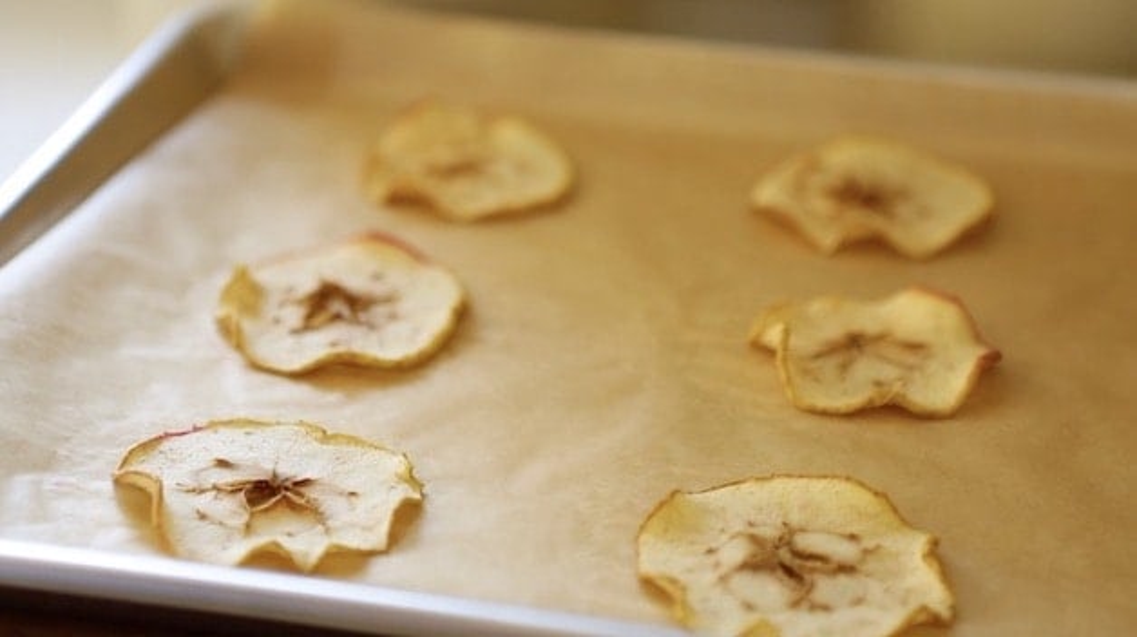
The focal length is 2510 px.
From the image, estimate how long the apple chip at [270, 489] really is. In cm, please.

6.3 cm.

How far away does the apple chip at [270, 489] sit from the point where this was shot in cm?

51.8 cm or so.

